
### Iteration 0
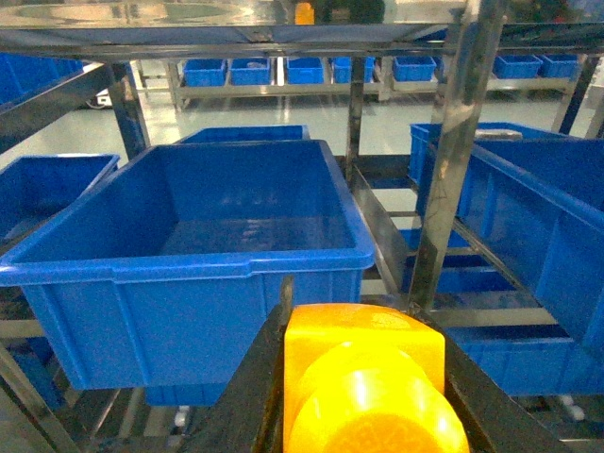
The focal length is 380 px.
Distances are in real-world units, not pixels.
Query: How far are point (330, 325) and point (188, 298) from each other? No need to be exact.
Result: around 0.31 m

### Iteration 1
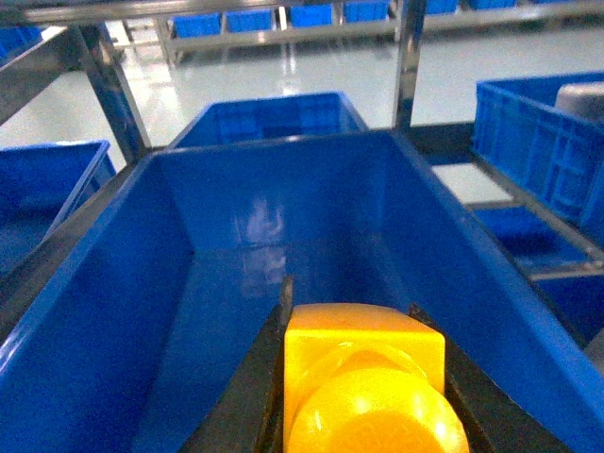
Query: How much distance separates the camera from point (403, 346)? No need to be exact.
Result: around 0.07 m
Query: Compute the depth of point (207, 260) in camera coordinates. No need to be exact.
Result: around 0.59 m
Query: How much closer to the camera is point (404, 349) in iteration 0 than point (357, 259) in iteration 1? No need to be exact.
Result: 0.49 m
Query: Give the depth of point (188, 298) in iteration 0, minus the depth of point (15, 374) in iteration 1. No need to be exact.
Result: 0.12 m
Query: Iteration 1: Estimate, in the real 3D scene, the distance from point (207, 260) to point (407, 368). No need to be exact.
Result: around 0.55 m
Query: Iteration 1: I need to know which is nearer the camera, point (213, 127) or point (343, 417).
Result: point (343, 417)
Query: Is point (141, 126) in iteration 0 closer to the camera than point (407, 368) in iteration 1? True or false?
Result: false
